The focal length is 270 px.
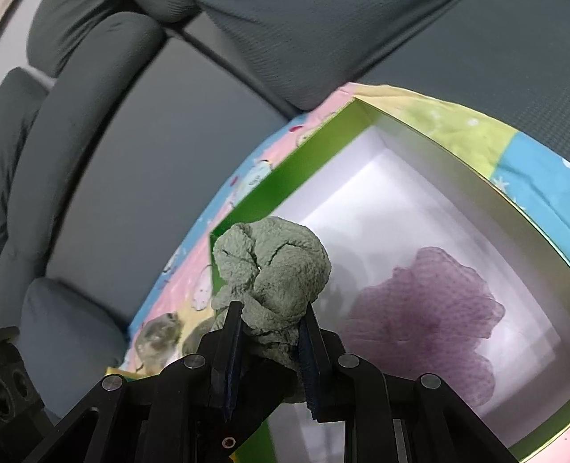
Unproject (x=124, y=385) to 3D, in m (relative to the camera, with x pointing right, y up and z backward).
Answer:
(-0.047, -0.046, -0.062)

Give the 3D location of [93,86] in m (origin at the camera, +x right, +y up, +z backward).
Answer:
(-0.400, 0.314, -0.417)

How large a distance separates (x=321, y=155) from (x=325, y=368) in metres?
0.21

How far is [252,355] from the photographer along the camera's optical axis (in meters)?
0.11

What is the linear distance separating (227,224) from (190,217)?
38.7 centimetres

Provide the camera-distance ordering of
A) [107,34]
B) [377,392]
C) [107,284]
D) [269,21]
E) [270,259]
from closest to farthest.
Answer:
1. [377,392]
2. [270,259]
3. [269,21]
4. [107,34]
5. [107,284]

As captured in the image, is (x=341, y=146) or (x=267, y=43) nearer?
(x=341, y=146)

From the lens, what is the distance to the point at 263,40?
1.149 ft

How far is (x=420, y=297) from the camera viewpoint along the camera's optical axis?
0.482 feet

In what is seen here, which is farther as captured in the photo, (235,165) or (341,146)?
(235,165)

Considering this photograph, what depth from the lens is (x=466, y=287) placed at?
0.13 m

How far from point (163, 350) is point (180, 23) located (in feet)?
2.16

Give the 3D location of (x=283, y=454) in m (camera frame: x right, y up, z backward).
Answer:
(0.002, -0.190, -0.177)

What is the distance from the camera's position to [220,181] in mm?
597

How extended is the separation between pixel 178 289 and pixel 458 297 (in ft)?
1.60

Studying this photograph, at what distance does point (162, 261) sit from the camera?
2.142 feet

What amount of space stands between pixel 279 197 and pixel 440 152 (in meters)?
0.16

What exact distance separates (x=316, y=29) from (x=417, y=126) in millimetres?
222

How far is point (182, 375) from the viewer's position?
70 millimetres

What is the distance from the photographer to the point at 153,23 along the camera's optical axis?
402 mm

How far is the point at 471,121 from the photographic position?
19.1cm

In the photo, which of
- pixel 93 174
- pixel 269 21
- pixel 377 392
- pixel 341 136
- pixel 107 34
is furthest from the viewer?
pixel 93 174

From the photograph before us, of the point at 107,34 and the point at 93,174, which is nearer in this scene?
the point at 107,34
